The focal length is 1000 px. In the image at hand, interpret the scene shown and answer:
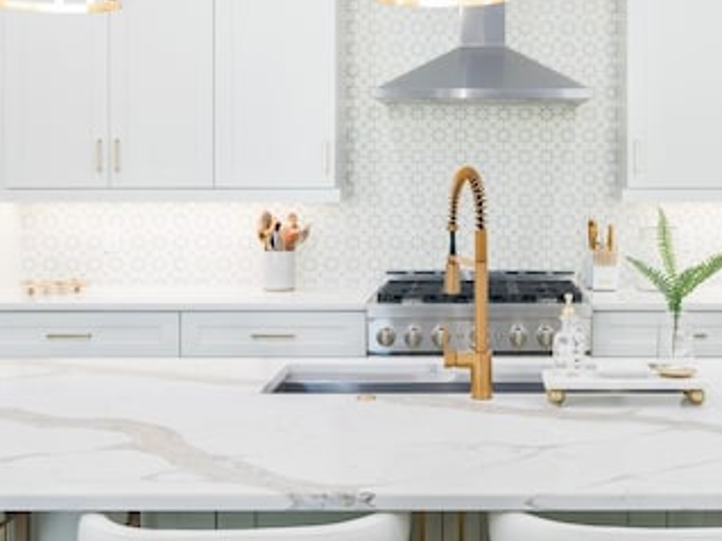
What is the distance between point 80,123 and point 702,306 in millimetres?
2588

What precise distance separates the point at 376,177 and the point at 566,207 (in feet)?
2.83

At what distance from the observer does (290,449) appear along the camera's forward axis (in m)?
1.91

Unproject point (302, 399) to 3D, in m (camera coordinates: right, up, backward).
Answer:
(-0.13, -0.29, -2.34)

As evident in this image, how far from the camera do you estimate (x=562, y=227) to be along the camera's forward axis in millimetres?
4418

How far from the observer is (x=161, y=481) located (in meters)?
1.73

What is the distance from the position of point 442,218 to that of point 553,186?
1.69 ft

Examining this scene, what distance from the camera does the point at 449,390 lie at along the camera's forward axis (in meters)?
2.57

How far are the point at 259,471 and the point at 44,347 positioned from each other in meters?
2.54

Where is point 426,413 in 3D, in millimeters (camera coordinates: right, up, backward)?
(144, -305, -2188)

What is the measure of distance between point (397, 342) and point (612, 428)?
1.93 meters

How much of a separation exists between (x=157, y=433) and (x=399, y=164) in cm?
262

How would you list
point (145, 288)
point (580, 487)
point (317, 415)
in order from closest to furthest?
point (580, 487) → point (317, 415) → point (145, 288)

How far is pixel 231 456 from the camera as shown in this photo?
6.15 ft

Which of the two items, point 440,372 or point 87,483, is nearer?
point 87,483

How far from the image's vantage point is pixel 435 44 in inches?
173

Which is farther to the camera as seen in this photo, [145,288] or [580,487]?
[145,288]

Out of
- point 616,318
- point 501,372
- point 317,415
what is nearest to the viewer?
point 317,415

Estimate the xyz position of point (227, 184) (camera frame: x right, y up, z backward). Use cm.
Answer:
(-54, 35, -417)

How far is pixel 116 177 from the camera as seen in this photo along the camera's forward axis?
4.20 m

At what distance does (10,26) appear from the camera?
4.17 m

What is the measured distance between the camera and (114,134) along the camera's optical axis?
4.18 m

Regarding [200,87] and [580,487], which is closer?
[580,487]
